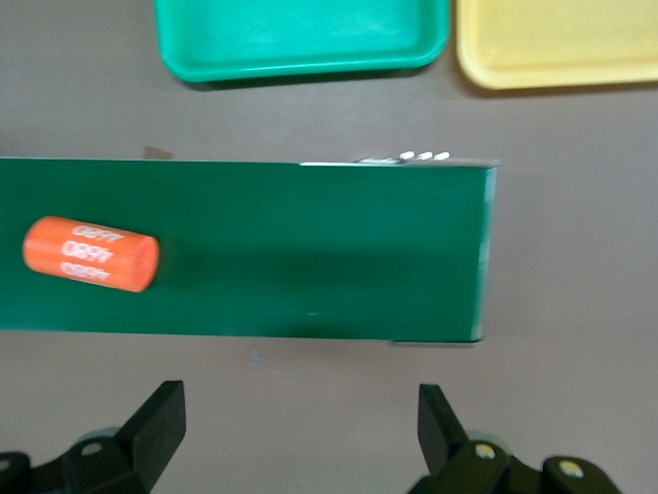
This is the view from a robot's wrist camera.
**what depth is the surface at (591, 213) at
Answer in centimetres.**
39.3 cm

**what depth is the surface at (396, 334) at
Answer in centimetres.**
34.6 cm

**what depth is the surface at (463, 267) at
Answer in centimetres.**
33.7 cm

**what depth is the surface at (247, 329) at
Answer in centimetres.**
34.5 cm

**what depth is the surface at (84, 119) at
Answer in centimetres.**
38.4 cm

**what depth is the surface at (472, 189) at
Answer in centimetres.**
32.4 cm

